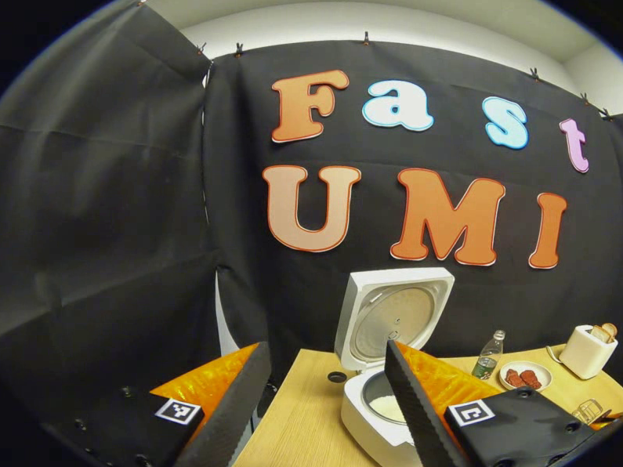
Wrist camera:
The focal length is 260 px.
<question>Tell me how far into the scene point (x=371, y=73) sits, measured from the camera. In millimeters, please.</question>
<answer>711 mm</answer>
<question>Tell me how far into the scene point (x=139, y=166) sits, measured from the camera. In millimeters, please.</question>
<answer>574 mm</answer>
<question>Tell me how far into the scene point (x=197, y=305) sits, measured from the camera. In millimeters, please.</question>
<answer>805 mm</answer>
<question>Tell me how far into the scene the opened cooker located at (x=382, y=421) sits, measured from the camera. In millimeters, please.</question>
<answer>286 mm</answer>
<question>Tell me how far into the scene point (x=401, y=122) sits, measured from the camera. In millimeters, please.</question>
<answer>706 mm</answer>
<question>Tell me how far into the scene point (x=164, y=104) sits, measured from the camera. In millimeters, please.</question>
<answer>637 mm</answer>
